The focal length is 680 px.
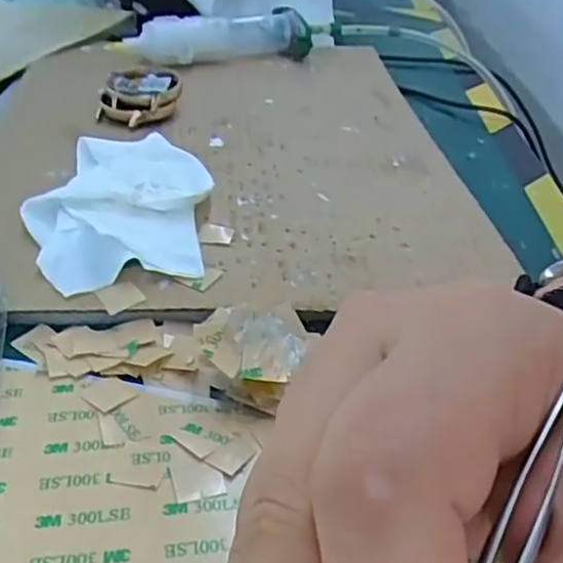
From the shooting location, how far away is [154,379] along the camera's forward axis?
24.0cm

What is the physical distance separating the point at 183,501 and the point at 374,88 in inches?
14.05

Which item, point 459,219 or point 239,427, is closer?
point 239,427

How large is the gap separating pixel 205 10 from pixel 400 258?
31.4 centimetres

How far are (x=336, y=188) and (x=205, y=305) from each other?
11.2cm

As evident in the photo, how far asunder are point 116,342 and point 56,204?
0.256 ft

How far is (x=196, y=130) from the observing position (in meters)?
0.397

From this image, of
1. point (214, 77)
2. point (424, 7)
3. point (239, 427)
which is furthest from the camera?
point (424, 7)

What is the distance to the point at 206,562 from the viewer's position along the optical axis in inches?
7.28

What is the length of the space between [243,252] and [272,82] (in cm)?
21.6

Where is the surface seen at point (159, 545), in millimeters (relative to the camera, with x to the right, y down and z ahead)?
(-34, 73, 189)

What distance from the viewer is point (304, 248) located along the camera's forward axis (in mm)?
299

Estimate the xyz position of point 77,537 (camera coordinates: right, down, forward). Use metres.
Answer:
(-0.057, 0.071, 0.189)

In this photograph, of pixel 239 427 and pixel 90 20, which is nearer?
pixel 239 427

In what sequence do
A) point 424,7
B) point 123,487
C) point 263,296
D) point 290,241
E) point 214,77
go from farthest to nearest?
point 424,7 → point 214,77 → point 290,241 → point 263,296 → point 123,487

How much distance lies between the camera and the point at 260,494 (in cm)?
10.4

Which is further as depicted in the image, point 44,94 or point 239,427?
point 44,94

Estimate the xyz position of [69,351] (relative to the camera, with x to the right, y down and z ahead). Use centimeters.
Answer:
(-7.7, 2.5, 24.5)

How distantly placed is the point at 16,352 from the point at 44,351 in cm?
1.1

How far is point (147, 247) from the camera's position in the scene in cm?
28.1

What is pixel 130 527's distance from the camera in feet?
0.631

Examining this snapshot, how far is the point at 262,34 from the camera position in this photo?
1.670 feet

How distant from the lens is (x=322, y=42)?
0.529m
